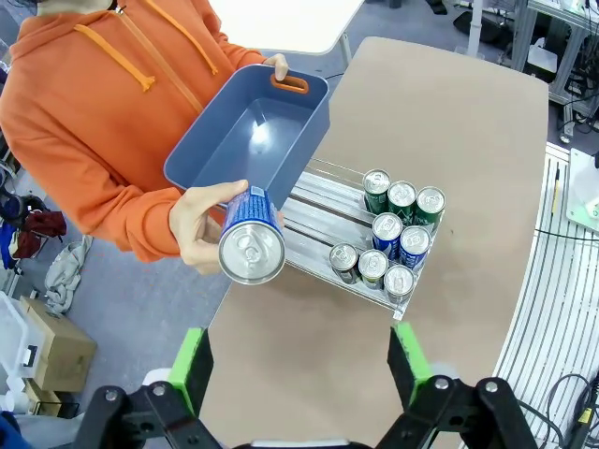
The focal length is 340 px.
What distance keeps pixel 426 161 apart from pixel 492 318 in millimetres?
386

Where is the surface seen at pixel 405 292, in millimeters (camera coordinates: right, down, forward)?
(173, 109, 531)

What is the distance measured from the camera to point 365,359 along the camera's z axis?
24.48 inches

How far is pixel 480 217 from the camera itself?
2.182 ft

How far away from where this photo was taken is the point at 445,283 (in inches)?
25.02

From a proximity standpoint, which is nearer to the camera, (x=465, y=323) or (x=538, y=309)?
(x=465, y=323)

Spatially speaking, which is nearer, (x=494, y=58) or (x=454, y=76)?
(x=454, y=76)

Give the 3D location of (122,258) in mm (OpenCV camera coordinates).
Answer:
(-1168, 210, 1977)

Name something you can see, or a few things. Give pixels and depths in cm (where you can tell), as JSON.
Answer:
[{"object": "held can", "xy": [251, 245]}, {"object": "tub", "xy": [254, 140], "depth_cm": 62.7}]

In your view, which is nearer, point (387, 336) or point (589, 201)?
point (387, 336)

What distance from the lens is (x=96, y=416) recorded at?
7.6 centimetres

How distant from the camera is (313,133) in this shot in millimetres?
535

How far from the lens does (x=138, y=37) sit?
461 mm

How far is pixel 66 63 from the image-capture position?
1.292 feet

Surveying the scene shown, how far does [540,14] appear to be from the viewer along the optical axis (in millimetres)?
1464

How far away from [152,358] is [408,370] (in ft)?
6.30

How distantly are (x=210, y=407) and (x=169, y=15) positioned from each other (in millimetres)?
800

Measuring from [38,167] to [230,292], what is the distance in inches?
19.07
